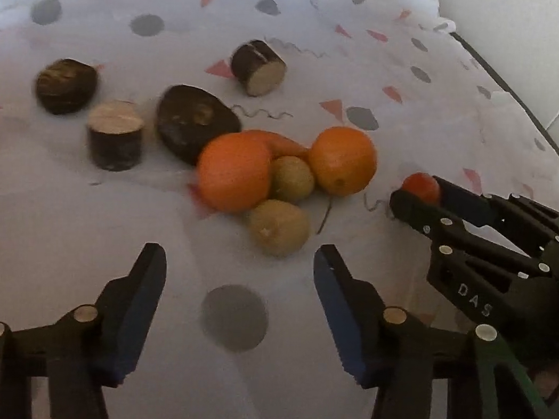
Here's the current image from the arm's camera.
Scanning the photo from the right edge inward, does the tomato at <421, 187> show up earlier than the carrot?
Yes
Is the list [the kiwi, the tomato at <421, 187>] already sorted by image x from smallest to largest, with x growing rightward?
Yes
